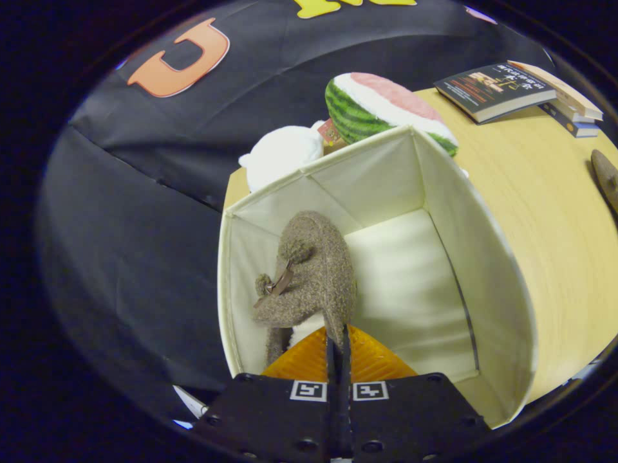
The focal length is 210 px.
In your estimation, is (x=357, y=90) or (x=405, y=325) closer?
(x=405, y=325)

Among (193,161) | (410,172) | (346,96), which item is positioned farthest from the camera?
(193,161)

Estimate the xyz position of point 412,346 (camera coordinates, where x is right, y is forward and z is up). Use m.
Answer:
(0.115, 0.186, -0.159)

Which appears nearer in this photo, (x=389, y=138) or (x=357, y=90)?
(x=389, y=138)

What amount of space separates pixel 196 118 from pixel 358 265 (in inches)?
26.03

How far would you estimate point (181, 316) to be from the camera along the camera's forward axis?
62.4cm

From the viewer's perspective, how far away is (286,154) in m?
0.32

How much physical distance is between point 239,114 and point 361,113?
0.45 m

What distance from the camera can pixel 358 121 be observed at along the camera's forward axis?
24.4 cm

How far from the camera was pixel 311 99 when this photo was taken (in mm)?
484

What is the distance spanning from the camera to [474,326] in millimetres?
146

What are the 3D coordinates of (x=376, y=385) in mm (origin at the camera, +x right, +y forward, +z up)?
(22, 55, -69)

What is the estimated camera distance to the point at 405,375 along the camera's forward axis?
0.210 feet

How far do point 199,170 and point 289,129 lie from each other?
1.650 feet

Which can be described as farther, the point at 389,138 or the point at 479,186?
the point at 479,186

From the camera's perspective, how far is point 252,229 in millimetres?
236

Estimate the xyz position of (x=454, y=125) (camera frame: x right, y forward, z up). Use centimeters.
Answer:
(26.9, 27.5, 24.6)

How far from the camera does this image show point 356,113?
0.790ft

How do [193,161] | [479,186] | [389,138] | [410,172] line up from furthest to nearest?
[193,161]
[479,186]
[410,172]
[389,138]

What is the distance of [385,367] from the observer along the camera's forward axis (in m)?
0.07

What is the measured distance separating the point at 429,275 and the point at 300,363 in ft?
0.65

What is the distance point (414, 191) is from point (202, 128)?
2.128 ft

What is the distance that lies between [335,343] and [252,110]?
65.2 centimetres
